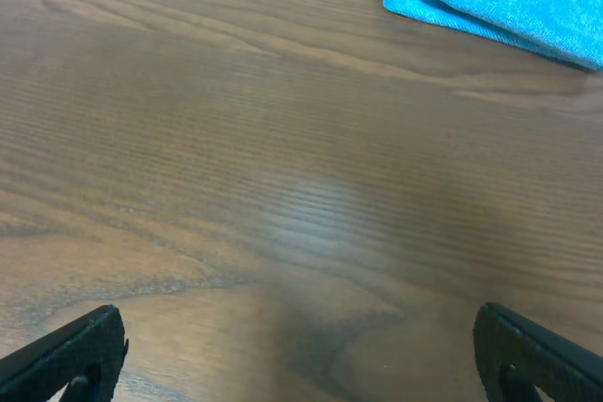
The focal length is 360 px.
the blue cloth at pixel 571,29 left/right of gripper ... Right
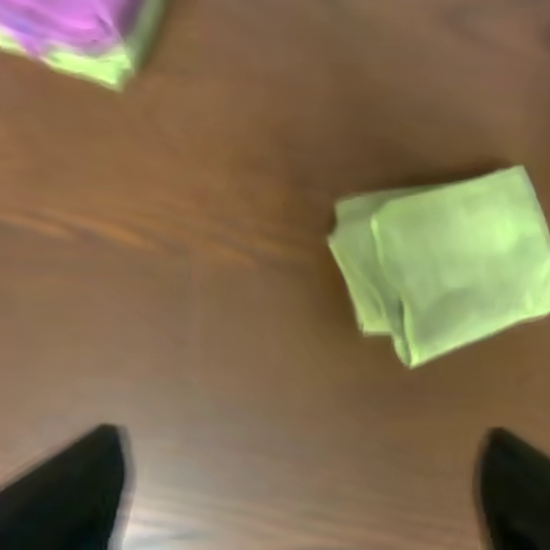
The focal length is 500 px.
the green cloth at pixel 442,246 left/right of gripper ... Right
